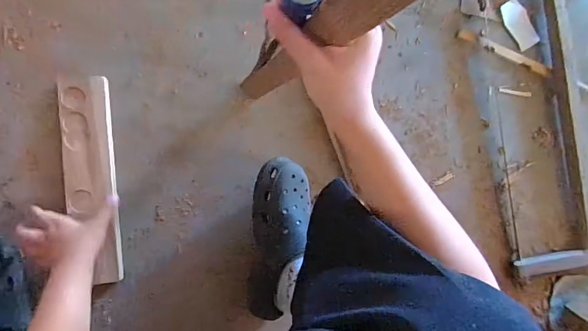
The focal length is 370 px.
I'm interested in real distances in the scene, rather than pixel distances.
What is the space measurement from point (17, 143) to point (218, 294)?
401mm

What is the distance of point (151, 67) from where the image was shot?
623 mm

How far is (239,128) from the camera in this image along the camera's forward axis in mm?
642

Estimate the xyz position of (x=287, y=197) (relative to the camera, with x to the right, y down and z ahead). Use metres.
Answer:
(-0.010, 0.048, 0.565)

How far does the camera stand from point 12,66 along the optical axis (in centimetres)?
58.8

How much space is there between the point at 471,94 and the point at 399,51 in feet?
0.54

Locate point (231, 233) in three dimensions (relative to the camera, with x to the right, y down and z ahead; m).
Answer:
(-0.109, 0.119, 0.654)

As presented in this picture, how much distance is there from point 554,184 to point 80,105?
85.3 centimetres

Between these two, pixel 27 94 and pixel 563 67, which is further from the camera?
pixel 563 67

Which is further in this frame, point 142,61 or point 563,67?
point 563,67

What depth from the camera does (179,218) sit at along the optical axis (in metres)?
0.63

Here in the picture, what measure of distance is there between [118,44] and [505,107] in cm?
70.8

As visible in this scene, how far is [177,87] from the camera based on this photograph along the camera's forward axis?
62.7 centimetres

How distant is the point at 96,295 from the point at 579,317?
82.0 centimetres

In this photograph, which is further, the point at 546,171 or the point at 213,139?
the point at 546,171

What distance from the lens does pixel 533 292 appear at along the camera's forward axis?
699 millimetres

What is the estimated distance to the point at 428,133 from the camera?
0.70 metres

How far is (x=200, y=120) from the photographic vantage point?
24.93 inches

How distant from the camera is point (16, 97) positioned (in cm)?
58.7

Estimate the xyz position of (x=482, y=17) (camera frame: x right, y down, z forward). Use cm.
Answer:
(35.3, -27.7, 70.1)

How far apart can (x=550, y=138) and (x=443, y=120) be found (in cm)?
21.6
